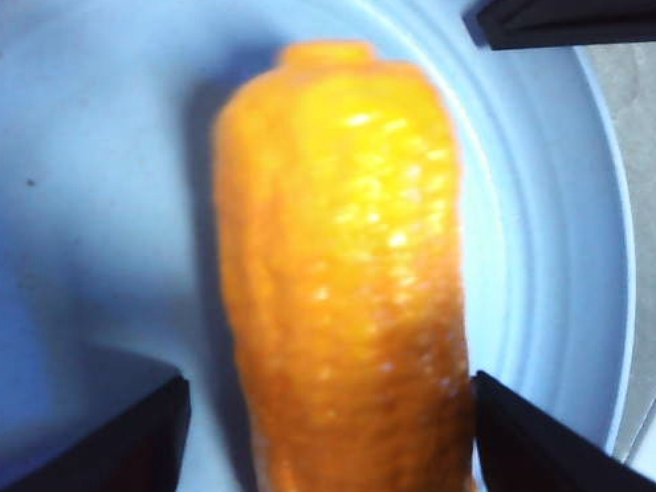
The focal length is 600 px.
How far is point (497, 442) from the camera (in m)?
0.105
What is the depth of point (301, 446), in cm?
10.8
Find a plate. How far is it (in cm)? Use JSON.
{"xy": [57, 127], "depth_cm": 13.3}
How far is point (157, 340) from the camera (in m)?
0.140
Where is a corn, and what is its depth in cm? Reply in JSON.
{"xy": [349, 324], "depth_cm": 10.4}
